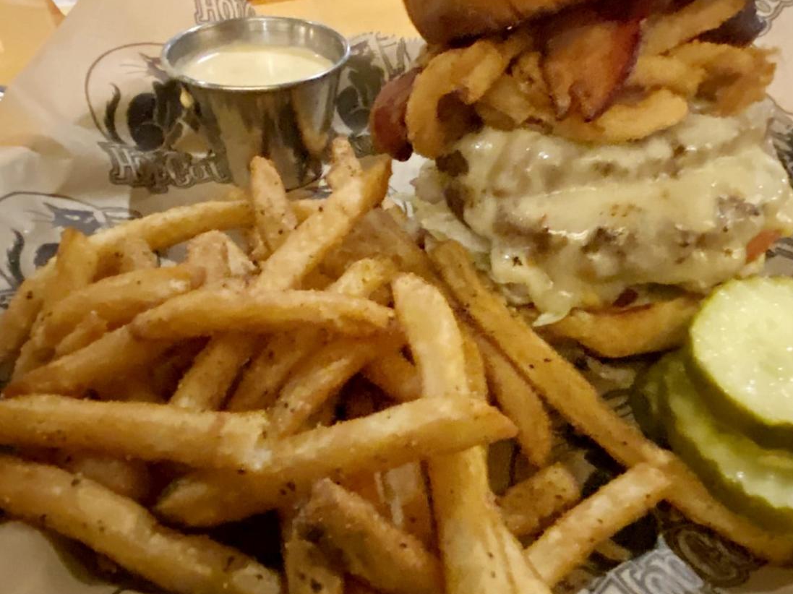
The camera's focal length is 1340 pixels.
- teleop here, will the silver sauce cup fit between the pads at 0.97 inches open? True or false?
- False
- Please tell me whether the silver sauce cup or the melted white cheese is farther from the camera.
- The silver sauce cup
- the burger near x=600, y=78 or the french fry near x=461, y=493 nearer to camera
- The french fry
